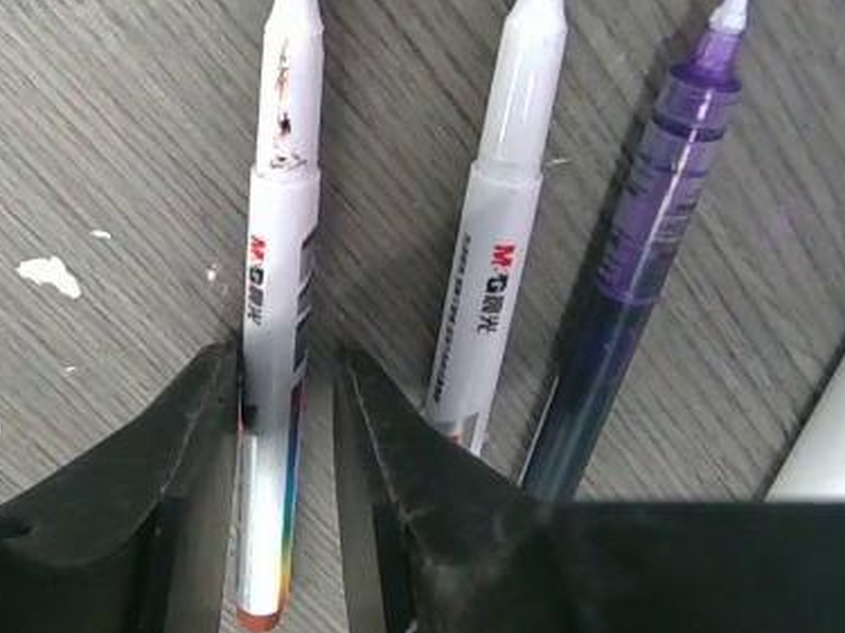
[request] Is the gripper pointing at the white marker at (505, 176) tightly enough, meaning within 30mm? (yes/no)
[reply] no
